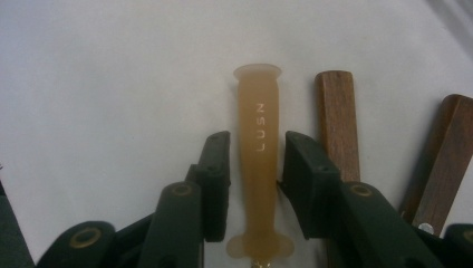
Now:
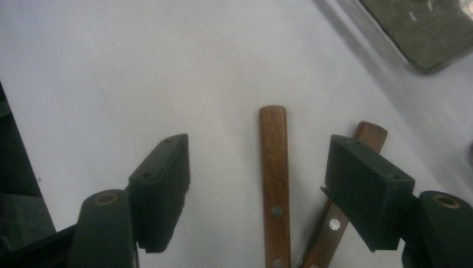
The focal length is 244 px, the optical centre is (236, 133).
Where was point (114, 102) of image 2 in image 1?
[112, 61]
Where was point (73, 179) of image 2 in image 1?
[51, 166]
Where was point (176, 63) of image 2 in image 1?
[199, 13]
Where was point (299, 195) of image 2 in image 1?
hidden
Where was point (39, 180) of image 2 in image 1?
[0, 167]
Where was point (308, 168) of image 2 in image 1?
[378, 154]
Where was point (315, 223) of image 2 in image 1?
hidden
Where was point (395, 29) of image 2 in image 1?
out of view
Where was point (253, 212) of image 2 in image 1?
hidden
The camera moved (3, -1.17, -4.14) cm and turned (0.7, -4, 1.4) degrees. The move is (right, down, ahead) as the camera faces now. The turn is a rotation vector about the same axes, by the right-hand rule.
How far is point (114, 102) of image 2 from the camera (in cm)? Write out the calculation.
Same point in image 1: (112, 61)
Lens distortion: small
Corrected for the turn = (112, 61) rotated by (-0.7, 4, -1.4) degrees = (132, 69)
Parallax in y = 69 - 102 = -33 px
Pixels from centre = 69 - 133 = -64 px
Depth = (focal length * move down - pixels from centre * move ahead) / parallax = (244 * (-1.17) - (-64) * (-4.14)) / (-33) = (-285.48 - 264.96) / (-33) = -550.44 / (-33) = 16.7 cm
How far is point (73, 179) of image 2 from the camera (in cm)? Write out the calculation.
Same point in image 1: (51, 166)
Lens distortion: small
Corrected for the turn = (51, 166) rotated by (-0.7, 4, -1.4) degrees = (77, 171)
Parallax in y = 171 - 179 = -8 px, too small to triangulate
Depth by eye: about 16.3 cm
